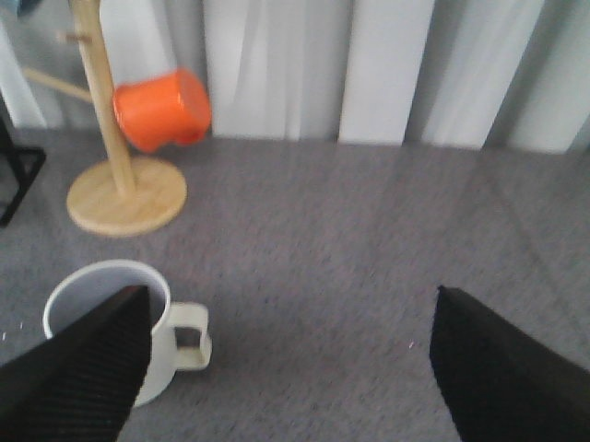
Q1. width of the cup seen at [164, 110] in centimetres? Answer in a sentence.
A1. The estimated width of the cup seen at [164, 110] is 6.0 centimetres.

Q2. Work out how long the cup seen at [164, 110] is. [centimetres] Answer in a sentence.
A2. In real life, the cup seen at [164, 110] is about 9.4 centimetres long.

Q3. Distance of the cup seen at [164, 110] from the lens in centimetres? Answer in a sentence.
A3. The camera is separated from the cup seen at [164, 110] by 42.9 centimetres.

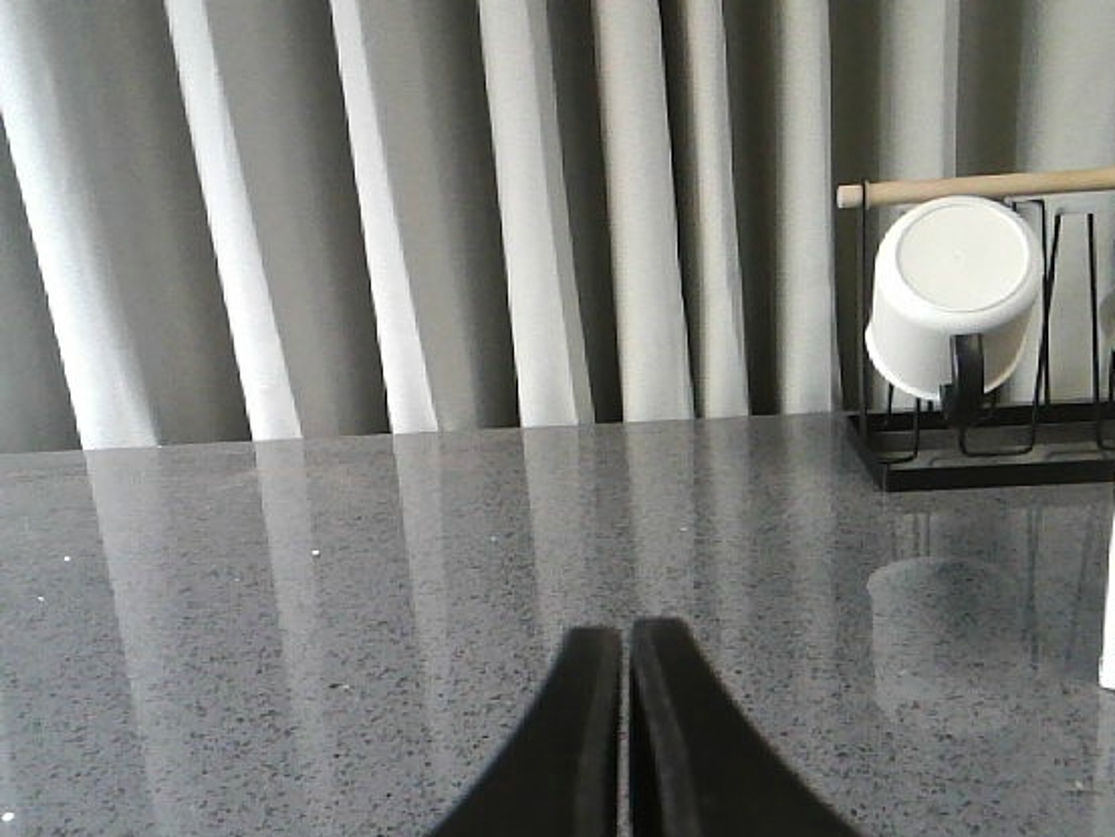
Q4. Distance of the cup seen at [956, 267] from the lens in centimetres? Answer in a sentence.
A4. The camera is separated from the cup seen at [956, 267] by 54.2 centimetres.

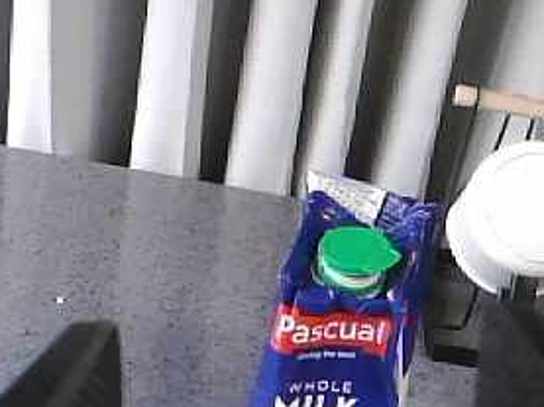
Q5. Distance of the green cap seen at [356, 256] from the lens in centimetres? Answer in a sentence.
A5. The camera is separated from the green cap seen at [356, 256] by 40.3 centimetres.

